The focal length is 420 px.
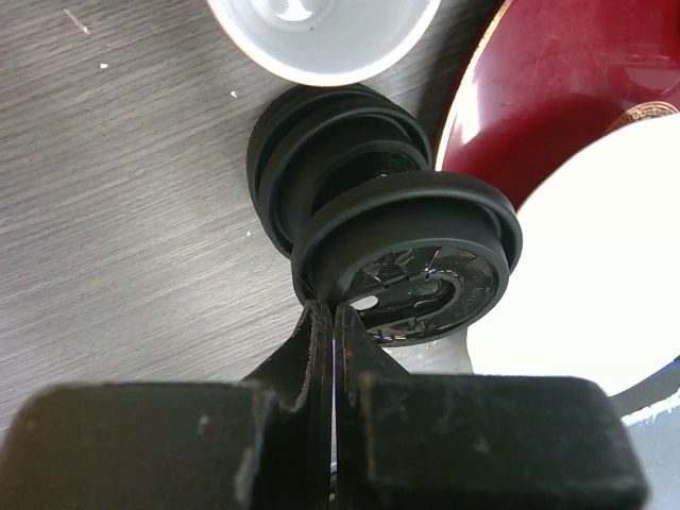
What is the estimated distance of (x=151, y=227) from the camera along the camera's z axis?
21.8 cm

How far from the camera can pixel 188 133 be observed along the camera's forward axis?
0.201m

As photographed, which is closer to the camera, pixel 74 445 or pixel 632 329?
pixel 74 445

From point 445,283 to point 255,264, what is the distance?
12.3cm

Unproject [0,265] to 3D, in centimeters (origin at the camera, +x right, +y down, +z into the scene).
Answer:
(-17.3, 0.4, 20.9)

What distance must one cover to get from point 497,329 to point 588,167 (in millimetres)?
104

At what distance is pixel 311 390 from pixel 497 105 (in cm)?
20.9

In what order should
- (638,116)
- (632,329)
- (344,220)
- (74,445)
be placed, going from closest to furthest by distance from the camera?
(74,445) → (344,220) → (638,116) → (632,329)

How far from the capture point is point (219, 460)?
0.030m

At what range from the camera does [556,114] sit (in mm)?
239

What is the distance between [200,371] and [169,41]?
19.0cm

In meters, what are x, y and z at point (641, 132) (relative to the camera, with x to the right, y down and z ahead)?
(0.153, -0.064, 0.210)

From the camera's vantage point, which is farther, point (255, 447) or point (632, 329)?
point (632, 329)

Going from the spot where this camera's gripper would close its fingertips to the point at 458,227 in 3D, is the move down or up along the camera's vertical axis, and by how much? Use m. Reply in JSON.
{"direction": "up", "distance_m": 0.028}

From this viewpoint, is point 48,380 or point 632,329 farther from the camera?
point 632,329

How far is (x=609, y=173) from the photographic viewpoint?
0.742 feet

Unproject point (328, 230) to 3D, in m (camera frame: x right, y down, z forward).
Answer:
(-0.004, -0.009, 0.138)

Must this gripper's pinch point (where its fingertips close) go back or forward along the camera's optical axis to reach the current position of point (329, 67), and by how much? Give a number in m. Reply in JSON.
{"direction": "back", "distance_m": 0.026}

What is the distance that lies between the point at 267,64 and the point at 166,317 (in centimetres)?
17.6

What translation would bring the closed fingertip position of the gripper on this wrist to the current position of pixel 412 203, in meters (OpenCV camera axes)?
(0.026, -0.036, -0.015)

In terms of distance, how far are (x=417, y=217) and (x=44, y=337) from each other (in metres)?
0.223

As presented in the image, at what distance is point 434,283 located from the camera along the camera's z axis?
155 mm

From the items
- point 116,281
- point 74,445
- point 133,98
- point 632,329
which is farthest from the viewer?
point 632,329

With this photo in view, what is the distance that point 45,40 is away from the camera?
0.564 ft

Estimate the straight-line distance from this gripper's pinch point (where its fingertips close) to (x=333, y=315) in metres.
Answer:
0.013

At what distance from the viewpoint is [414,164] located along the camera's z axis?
187 mm

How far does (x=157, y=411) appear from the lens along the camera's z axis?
0.033 meters
